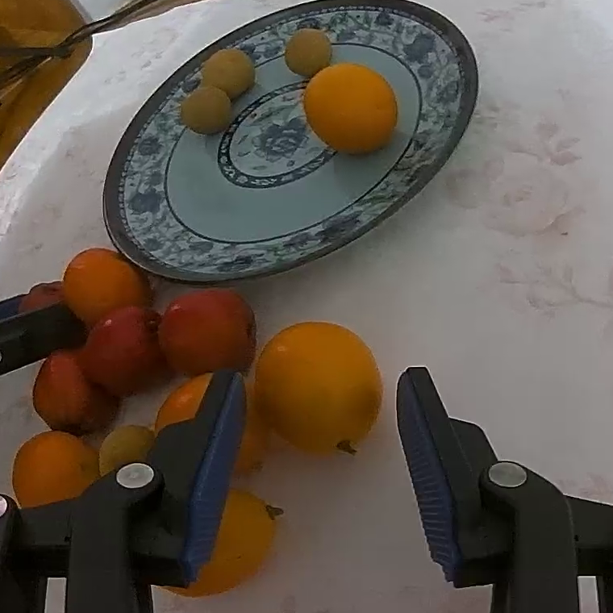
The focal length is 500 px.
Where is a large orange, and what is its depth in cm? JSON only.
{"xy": [318, 386], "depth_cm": 11.8}
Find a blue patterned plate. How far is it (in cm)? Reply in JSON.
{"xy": [435, 116], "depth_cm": 18.4}
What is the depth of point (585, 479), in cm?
10.6
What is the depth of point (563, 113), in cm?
17.1
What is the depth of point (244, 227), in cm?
19.1
